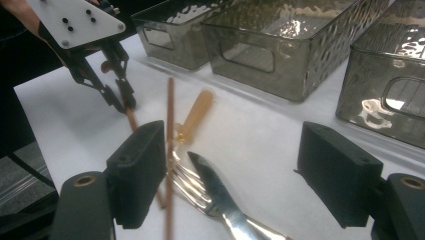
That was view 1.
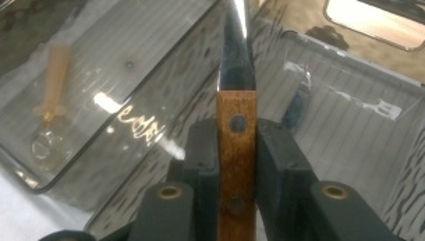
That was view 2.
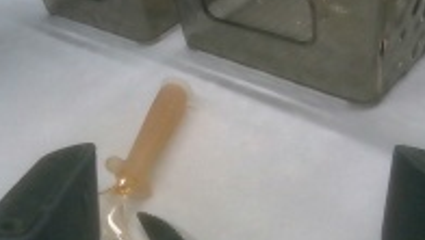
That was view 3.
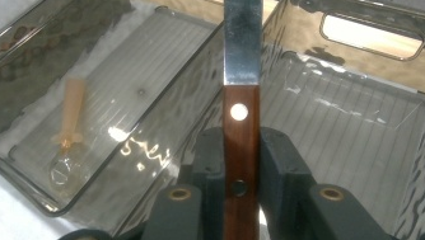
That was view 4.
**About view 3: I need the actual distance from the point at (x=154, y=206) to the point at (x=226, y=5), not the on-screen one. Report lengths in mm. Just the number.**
132

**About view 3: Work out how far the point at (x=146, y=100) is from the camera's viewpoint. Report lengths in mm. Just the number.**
305

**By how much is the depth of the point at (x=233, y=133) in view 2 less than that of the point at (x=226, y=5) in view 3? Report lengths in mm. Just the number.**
203

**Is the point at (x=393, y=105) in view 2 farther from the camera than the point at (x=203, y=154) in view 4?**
Yes

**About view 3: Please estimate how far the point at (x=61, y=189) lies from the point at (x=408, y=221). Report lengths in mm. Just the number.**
67

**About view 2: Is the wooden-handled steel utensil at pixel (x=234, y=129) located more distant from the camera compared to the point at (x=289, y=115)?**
No

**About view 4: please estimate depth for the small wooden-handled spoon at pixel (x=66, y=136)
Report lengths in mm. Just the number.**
260

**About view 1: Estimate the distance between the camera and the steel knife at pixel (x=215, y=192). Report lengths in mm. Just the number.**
185

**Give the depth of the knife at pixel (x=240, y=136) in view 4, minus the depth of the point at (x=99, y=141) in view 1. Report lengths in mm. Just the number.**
-179

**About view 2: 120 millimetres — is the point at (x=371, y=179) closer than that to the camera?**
No

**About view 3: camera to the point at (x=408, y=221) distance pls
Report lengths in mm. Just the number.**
94

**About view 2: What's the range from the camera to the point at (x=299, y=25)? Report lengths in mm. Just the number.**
309

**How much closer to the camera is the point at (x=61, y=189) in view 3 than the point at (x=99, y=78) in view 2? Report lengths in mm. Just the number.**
221

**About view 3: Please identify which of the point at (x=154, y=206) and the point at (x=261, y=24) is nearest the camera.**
point at (x=154, y=206)

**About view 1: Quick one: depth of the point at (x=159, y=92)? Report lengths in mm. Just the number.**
327

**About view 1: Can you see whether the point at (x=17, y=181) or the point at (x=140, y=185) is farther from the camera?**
point at (x=17, y=181)

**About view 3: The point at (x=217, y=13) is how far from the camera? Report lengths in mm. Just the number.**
299

